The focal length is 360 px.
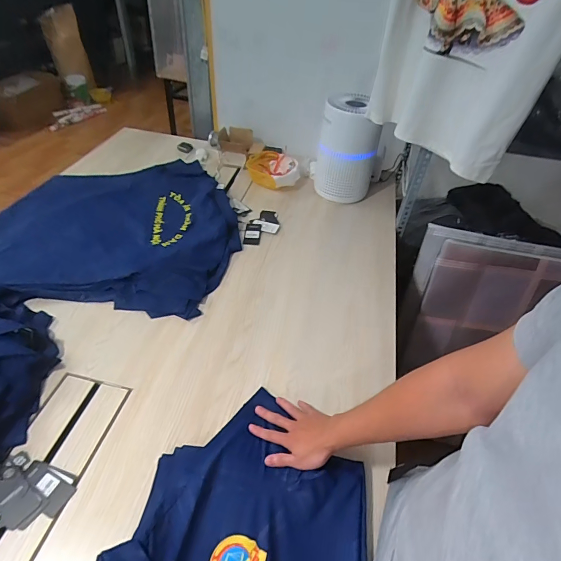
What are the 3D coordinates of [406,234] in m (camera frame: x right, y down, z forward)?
(0.418, -0.151, 1.206)

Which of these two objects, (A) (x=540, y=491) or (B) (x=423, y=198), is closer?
(A) (x=540, y=491)

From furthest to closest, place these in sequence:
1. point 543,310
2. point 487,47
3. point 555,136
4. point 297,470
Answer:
point 555,136
point 487,47
point 297,470
point 543,310

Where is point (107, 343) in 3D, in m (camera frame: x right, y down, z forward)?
(-0.382, 0.140, 0.805)

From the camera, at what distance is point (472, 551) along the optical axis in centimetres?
27.6

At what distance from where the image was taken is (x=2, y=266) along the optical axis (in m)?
0.923

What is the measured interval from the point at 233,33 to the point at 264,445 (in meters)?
1.042

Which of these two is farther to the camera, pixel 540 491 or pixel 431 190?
pixel 431 190

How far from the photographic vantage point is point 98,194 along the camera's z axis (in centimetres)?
120.5

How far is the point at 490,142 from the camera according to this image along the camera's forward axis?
831 millimetres

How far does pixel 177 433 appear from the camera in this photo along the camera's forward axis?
67.3cm

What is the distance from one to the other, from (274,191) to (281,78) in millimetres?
350

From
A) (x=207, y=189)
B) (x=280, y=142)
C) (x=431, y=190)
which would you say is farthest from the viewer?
(x=280, y=142)

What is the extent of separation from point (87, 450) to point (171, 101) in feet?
7.603

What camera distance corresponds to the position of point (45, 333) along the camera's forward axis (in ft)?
2.561

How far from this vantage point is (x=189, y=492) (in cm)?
57.7

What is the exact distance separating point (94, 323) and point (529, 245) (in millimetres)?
1206

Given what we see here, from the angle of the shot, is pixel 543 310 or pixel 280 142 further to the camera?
pixel 280 142

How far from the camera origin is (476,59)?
79.7 cm

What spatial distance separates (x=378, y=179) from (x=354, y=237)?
0.358 meters

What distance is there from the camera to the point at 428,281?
115.0cm

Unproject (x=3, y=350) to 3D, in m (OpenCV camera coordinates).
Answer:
(-0.521, 0.132, 0.685)

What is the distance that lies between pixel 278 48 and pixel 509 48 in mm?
512
